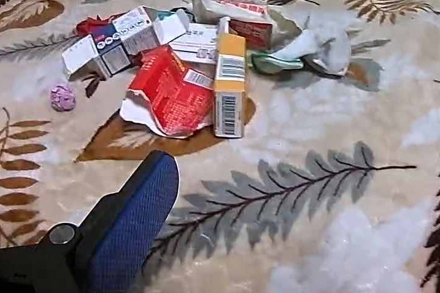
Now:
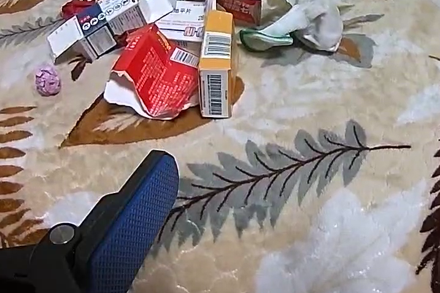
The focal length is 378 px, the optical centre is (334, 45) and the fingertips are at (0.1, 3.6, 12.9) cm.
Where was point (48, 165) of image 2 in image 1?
[63, 178]
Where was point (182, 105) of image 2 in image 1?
[196, 124]
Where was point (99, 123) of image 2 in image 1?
[114, 139]
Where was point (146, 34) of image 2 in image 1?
[162, 55]
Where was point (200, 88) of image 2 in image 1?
[214, 109]
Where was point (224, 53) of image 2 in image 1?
[238, 76]
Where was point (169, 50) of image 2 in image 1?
[183, 71]
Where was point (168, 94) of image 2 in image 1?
[182, 113]
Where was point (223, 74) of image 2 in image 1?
[237, 96]
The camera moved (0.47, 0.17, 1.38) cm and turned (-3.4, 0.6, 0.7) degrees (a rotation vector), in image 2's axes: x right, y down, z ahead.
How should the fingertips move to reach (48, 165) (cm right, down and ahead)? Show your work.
Match in image 1: (63, 178)
Lens distortion: too large to triangulate
Depth ≈ 21.7 cm
Right of the camera ≈ -22.0 cm
Down from the camera ≈ 9.2 cm
From the fingertips = (right, down, depth) - fingertips = (-22.0, 9.2, 21.7) - (0.1, 3.6, 12.9) = (-22.1, 5.6, 8.8) cm
Between the fingers? no
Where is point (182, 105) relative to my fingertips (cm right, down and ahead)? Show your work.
Match in image 1: (196, 124)
Lens distortion: too large to triangulate
Depth ≈ 28.1 cm
Right of the camera ≈ -12.1 cm
Down from the camera ≈ 4.8 cm
From the fingertips = (right, down, depth) - fingertips = (-12.1, 4.8, 28.1) - (0.1, 3.6, 12.9) = (-12.2, 1.2, 15.2) cm
Between the fingers? no
